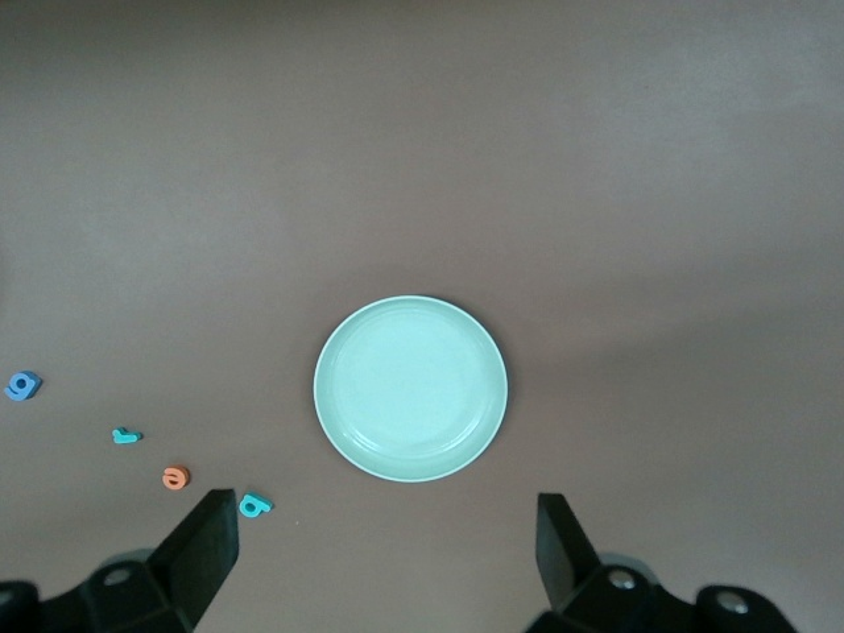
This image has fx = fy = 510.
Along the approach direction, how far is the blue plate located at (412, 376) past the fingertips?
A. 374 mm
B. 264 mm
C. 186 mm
A
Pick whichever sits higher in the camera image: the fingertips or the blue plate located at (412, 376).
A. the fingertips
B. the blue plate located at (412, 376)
B
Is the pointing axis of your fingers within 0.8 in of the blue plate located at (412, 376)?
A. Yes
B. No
B
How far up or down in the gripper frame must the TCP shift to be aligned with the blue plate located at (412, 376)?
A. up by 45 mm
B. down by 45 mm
B
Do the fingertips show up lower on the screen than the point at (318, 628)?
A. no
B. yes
A
